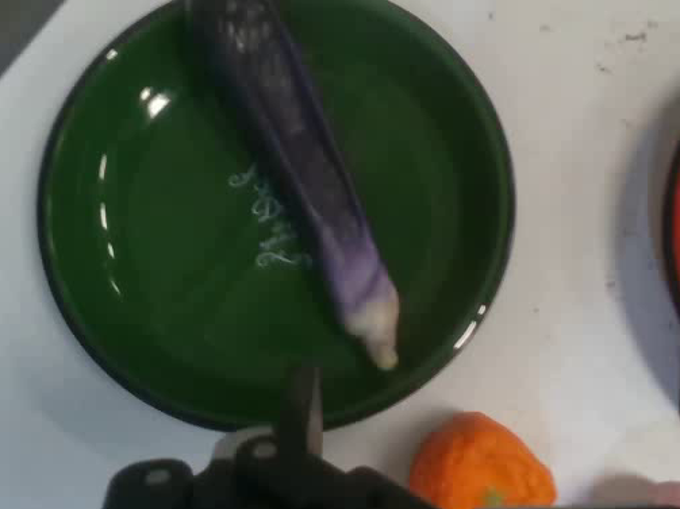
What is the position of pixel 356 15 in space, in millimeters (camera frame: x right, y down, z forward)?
(8, -125, 424)

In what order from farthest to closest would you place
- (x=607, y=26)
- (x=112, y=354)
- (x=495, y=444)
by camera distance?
(x=607, y=26)
(x=112, y=354)
(x=495, y=444)

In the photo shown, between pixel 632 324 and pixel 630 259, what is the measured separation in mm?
33

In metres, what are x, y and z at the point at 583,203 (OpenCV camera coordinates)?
(0.124, -0.026, 0.418)

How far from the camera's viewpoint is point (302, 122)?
1.259 ft

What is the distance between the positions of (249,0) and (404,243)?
0.14 metres

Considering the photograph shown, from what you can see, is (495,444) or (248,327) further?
(248,327)

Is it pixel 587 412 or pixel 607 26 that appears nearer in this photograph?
pixel 587 412

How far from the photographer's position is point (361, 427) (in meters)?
0.39

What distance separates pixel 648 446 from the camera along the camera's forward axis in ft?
1.27

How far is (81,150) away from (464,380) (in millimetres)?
221

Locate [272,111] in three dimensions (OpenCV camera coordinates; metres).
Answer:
(-0.032, -0.068, 0.384)

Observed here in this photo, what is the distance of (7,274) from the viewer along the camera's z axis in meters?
0.41

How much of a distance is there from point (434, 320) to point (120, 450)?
0.16 metres

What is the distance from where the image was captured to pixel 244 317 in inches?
15.92

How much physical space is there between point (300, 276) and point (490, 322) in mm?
96

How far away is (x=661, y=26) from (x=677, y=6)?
16mm

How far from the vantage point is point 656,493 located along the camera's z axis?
368 mm

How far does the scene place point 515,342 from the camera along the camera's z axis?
0.40m

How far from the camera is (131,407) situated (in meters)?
0.39

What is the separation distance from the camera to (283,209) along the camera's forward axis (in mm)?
417

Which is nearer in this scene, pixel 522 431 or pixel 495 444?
pixel 495 444

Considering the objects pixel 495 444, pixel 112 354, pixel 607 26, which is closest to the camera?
pixel 495 444
